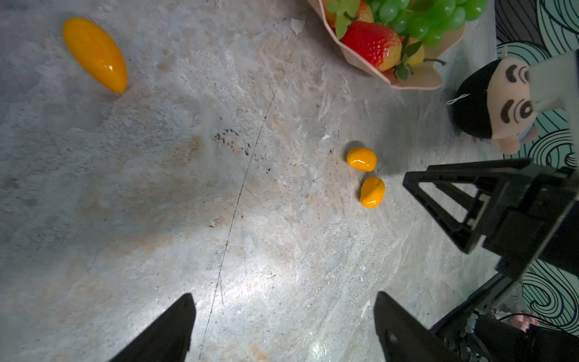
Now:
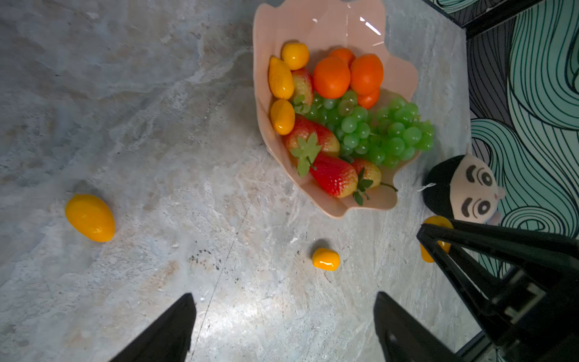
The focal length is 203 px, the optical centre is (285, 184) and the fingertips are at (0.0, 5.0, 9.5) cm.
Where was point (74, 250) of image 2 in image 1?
[80, 102]
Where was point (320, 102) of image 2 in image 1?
out of view
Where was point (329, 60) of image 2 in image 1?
out of view
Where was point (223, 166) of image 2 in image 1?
[245, 36]
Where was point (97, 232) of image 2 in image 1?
[107, 69]
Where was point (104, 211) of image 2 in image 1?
[112, 43]
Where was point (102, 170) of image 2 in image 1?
[104, 9]
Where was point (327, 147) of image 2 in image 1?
[362, 15]
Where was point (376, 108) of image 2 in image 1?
out of view
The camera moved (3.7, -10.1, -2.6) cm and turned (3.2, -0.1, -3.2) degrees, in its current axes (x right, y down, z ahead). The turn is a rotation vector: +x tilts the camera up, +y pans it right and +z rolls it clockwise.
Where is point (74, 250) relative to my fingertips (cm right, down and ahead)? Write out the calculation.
In image 1: (80, 102)
Lens distortion: small
Without the rotation = (80, 102) rotated by (-3.2, 0.1, 3.2) degrees = (90, 104)
Parallax in y = 104 - 250 = -146 px
Pixels from centre = 104 - 184 = -80 px
Depth = (focal length * move down - pixels from centre * move ahead) / parallax = (203 * (-10.1) - (-80) * (-2.6)) / (-146) = (-2050.3 - 208) / (-146) = -2258.3 / (-146) = 15.5 cm
Right of the camera ≈ -16.2 cm
Down from the camera ≈ 4.7 cm
Offset = (right, down, depth) - fingertips = (-16.2, 4.7, 15.5) - (0.0, 5.0, 9.5) = (-16.2, -0.3, 6.0) cm
Between the fingers? no
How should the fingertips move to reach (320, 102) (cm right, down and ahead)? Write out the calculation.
In image 1: out of view, so can't triangulate
Depth ≈ 25.8 cm
Right of the camera ≈ 4.4 cm
Down from the camera ≈ -9.8 cm
Offset = (right, down, depth) - fingertips = (4.4, -9.8, 25.8) - (0.0, 5.0, 9.5) = (4.4, -14.8, 16.3) cm
Between the fingers? no
